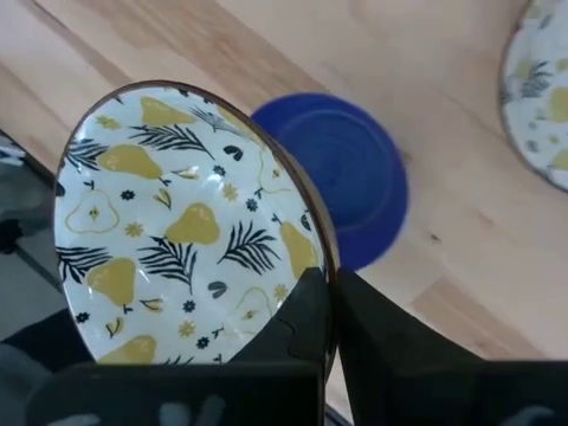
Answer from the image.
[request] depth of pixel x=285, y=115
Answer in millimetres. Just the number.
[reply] 248
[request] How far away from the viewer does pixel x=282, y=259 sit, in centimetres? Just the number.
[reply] 13.7
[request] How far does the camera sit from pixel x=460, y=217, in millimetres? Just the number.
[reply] 254
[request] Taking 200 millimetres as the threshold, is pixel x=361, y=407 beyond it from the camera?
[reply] No.
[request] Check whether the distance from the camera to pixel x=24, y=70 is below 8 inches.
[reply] No.
